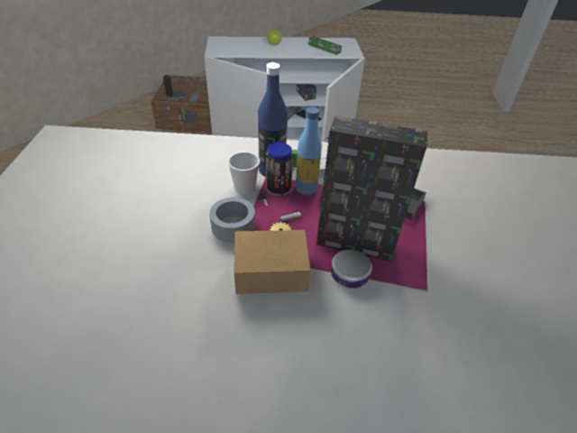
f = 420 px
Tell which is farther away: point column 288, row 160 or the box at pixel column 270, row 262. Answer in a sentence.
Point column 288, row 160, it's more distant.
Tell which is farther away: point column 241, row 190 or the can at pixel column 351, row 269. Answer in a sentence.
Point column 241, row 190, it's more distant.
Tell which is farther away: point column 151, row 37 or point column 261, row 179. Answer in a sentence.
Point column 151, row 37, it's more distant.
Tell which is farther away: point column 147, row 76 or point column 237, row 164. Answer in a sentence.
Point column 147, row 76, it's more distant.
Depth estimate for point column 514, row 104, please. Use m. A rough figure will do. Tell me briefly.
Looks like 3.35 meters.
